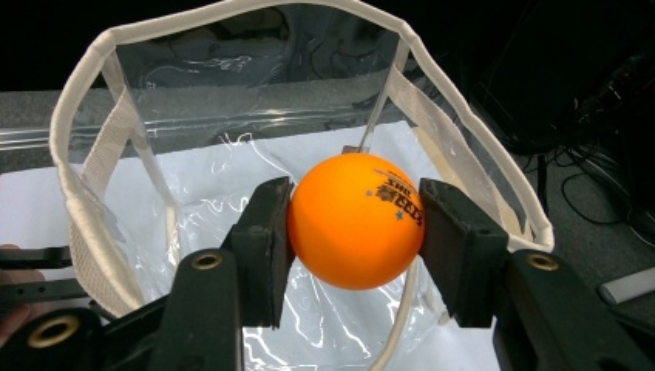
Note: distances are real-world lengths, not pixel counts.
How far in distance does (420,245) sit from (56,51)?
3.623ft

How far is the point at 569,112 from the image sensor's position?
4.648ft

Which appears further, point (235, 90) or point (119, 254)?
point (235, 90)

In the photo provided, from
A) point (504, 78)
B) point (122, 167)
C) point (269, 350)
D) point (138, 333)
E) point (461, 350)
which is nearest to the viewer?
point (138, 333)

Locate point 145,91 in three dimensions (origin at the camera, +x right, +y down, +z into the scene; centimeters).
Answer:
(-13.8, -7.1, 25.5)

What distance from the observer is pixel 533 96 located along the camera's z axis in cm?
138.0

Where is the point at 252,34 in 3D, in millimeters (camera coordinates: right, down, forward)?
(-60, -122, 272)

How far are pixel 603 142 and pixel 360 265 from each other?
208.6cm

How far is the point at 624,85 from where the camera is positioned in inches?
56.71

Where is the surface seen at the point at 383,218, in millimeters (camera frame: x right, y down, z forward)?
(14, 9, 85)

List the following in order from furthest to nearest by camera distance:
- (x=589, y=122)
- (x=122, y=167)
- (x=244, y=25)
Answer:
(x=589, y=122), (x=122, y=167), (x=244, y=25)

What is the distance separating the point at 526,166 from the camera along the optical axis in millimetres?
1470

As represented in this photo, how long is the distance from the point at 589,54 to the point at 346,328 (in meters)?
1.371

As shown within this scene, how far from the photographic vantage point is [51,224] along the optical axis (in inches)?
12.91

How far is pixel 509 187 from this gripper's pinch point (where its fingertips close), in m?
0.140

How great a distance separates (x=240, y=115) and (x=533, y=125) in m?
1.490

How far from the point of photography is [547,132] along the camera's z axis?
1.459 metres

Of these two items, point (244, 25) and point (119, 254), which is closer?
point (119, 254)

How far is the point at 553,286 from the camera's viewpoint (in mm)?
61

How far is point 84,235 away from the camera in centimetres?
12.3

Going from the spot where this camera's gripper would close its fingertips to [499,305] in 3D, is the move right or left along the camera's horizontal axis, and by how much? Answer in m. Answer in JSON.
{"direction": "right", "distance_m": 0.029}

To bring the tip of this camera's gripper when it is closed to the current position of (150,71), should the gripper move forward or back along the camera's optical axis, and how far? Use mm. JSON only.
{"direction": "forward", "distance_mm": 131}

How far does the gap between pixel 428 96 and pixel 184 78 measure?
0.637ft

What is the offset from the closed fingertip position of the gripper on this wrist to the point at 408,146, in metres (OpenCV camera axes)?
(0.111, -0.063, 0.379)

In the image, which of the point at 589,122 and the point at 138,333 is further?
the point at 589,122

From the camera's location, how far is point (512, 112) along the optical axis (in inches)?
58.43

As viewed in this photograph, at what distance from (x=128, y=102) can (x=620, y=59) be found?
1.781 meters
